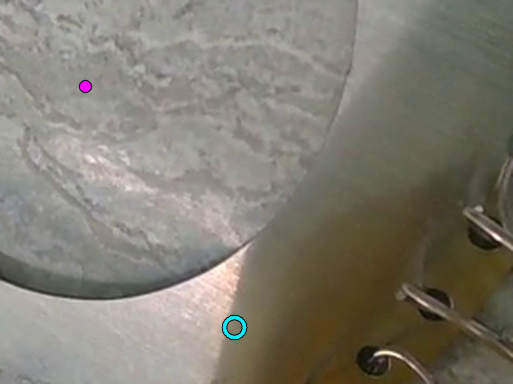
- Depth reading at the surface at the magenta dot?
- 0.106 m
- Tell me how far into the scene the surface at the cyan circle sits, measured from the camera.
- 0.107 m
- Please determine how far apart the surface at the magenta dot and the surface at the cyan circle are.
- 0.040 m
